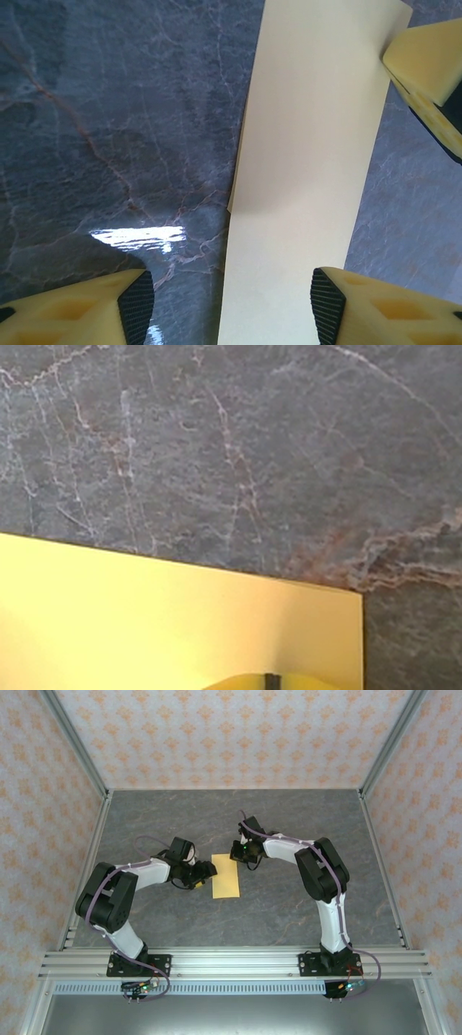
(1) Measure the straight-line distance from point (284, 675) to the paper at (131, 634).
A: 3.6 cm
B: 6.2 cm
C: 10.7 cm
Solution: A
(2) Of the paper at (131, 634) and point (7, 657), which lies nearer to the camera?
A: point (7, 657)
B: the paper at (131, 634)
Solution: B
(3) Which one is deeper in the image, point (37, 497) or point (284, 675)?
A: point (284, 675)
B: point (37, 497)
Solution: B
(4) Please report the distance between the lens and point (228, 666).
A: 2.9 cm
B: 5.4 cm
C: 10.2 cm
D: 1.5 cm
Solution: C
